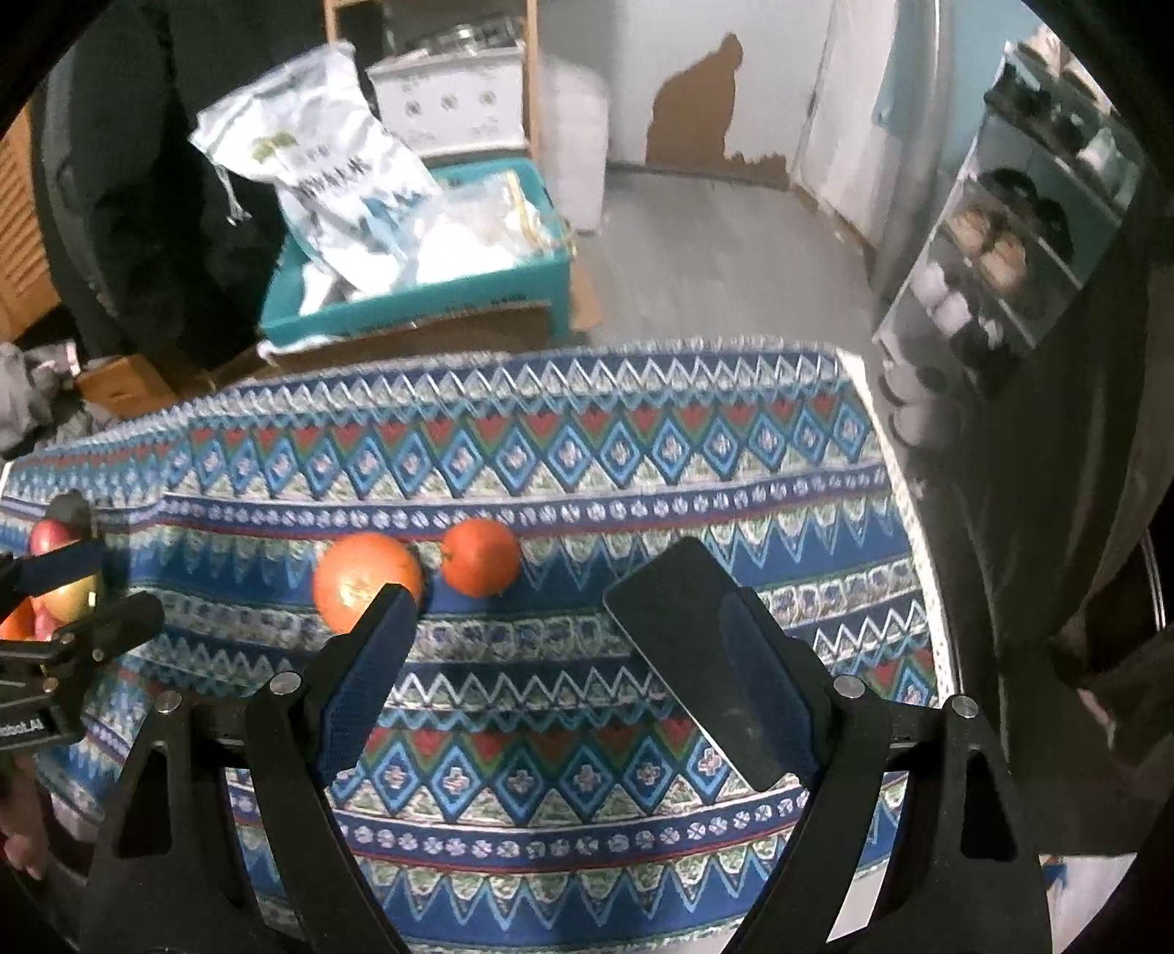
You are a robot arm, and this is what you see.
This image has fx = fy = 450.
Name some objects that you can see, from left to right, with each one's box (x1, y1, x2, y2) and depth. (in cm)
teal plastic bin: [260, 158, 571, 346]; 45.0 cm
orange fruit: [312, 533, 423, 634]; 22.1 cm
orange fruit: [441, 518, 522, 598]; 24.1 cm
black smartphone: [604, 537, 784, 791]; 25.7 cm
shoe: [878, 365, 949, 406]; 80.2 cm
shoe: [910, 261, 949, 312]; 67.2 cm

